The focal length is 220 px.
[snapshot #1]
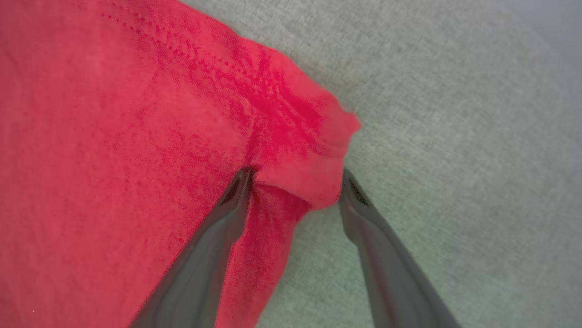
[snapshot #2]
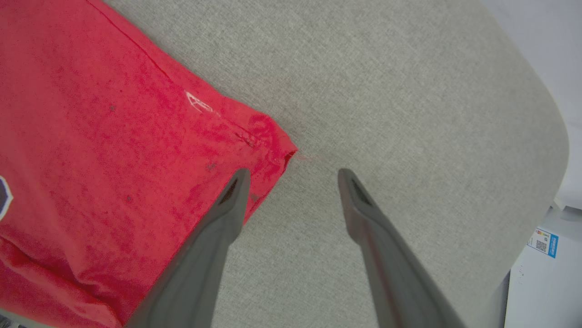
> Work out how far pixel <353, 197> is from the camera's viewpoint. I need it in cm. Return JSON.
{"answer_cm": 8.8}
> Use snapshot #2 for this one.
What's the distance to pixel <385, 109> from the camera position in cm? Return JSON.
{"answer_cm": 18.1}
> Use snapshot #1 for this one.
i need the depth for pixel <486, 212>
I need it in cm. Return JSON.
{"answer_cm": 10.0}
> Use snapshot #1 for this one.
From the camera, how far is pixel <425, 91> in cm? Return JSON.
{"answer_cm": 9.4}
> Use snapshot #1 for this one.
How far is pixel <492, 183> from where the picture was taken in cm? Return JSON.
{"answer_cm": 9.8}
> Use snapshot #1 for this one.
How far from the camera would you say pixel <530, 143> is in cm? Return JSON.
{"answer_cm": 9.5}
